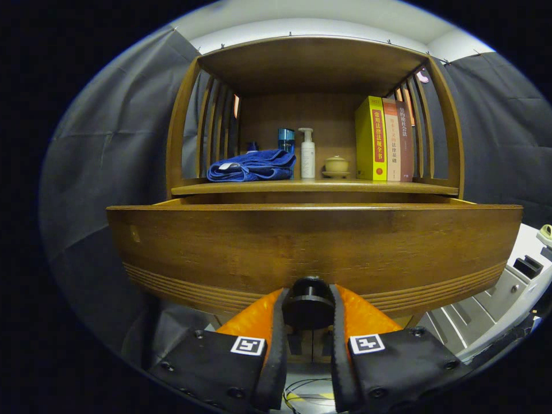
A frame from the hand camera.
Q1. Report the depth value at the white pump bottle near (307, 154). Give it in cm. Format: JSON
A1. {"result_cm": 57.8}

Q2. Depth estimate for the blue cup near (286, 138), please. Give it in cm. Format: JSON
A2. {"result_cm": 56.6}

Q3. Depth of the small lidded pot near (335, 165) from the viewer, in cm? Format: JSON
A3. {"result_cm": 53.9}

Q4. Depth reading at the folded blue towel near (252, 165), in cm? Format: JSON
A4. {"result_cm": 39.5}

